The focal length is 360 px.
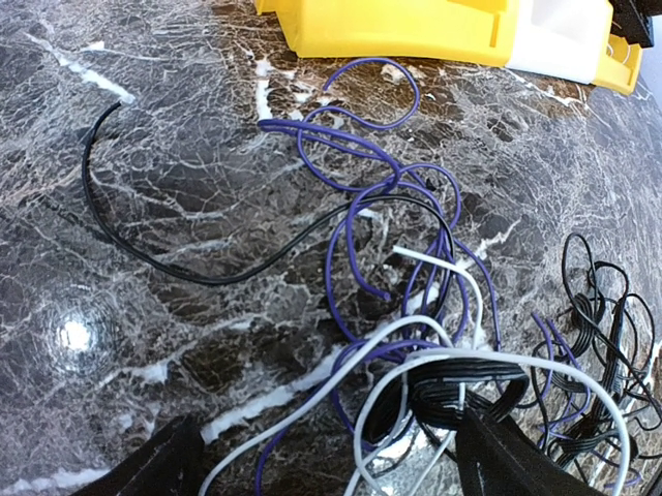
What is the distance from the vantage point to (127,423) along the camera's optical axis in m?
0.091

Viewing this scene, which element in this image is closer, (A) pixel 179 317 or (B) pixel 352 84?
(A) pixel 179 317

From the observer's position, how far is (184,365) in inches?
4.01

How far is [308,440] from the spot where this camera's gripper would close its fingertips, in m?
0.018

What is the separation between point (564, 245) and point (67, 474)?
0.252 meters

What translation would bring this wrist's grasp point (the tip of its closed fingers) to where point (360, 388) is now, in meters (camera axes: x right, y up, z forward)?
(0.011, 0.006, 0.024)

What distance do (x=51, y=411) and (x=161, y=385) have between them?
41 millimetres

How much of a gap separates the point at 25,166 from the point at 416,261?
157mm

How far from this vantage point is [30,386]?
0.270 feet

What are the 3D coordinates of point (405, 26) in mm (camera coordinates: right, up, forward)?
(35, 93, 125)

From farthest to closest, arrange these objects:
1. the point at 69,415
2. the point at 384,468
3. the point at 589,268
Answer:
the point at 589,268 > the point at 384,468 > the point at 69,415

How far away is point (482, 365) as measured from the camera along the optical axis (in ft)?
0.303

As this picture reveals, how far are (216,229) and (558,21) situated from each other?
0.941 ft

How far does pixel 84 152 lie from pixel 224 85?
0.204 ft

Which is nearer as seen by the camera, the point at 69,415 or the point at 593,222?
the point at 69,415

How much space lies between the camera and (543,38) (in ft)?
0.512

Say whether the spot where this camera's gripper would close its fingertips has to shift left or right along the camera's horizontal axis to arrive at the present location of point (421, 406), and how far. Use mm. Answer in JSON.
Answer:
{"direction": "right", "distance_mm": 29}

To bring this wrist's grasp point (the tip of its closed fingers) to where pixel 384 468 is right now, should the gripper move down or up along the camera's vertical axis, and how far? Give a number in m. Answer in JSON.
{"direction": "down", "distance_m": 0.026}

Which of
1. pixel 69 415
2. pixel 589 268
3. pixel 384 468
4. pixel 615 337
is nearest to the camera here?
pixel 69 415

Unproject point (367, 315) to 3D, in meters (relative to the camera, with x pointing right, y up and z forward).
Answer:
(0.016, -0.024, 0.124)

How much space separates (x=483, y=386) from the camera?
0.431ft

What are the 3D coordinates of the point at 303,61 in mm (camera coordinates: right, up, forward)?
(-8, 86, 147)

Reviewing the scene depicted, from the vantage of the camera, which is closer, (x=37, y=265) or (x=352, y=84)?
(x=37, y=265)

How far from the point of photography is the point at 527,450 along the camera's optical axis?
0.065 meters

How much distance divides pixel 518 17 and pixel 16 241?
24.5 cm

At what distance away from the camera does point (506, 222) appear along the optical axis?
0.159 m

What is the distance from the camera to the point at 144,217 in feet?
0.359
